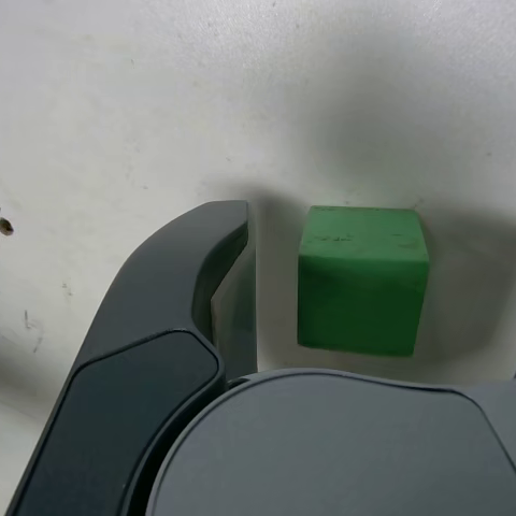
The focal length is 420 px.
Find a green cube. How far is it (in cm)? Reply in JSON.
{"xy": [364, 280], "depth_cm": 11.7}
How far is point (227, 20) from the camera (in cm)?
14.1
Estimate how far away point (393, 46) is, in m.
0.134
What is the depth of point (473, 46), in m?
0.129
